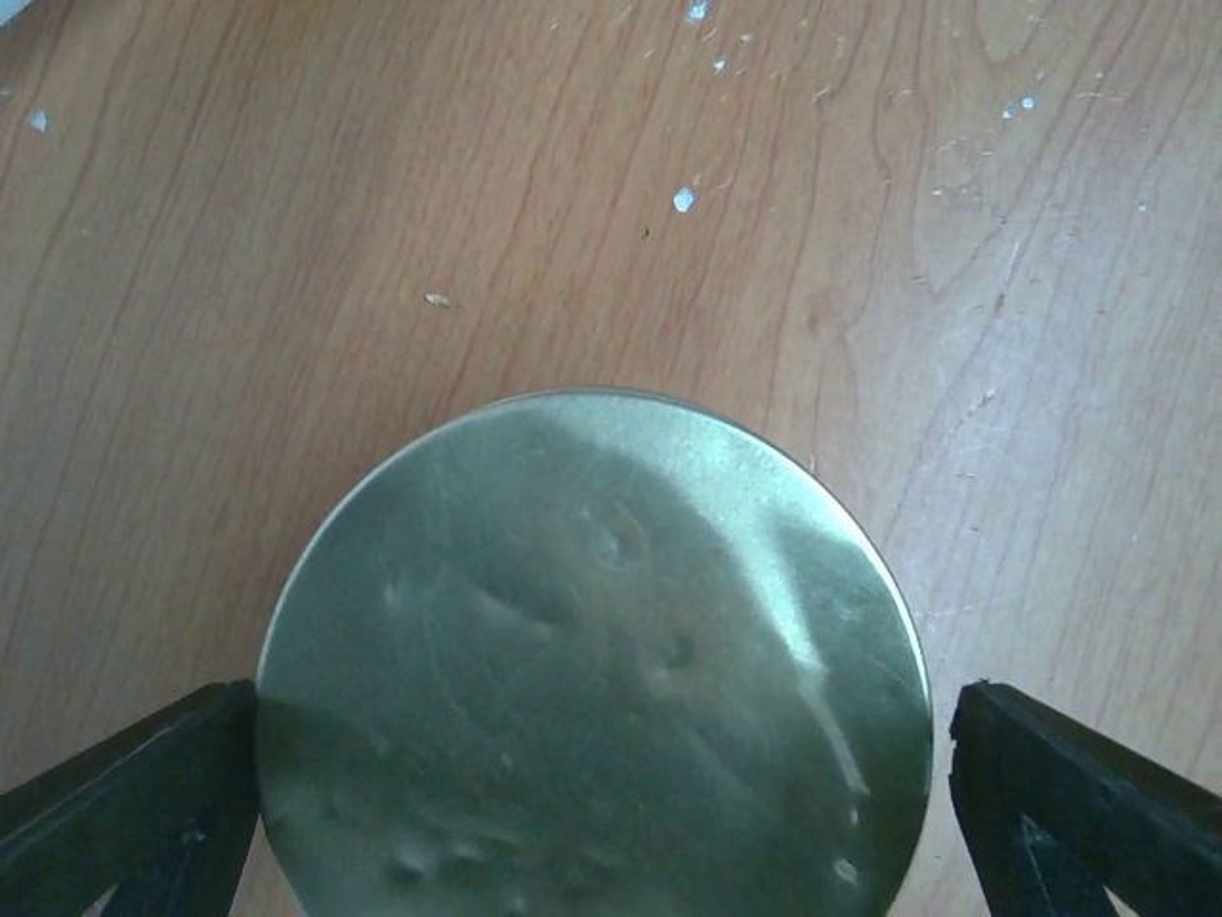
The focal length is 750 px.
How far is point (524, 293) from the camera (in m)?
0.158
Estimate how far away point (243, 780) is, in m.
0.090
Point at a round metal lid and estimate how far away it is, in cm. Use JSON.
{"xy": [592, 663], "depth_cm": 9.0}
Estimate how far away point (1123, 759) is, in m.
0.069
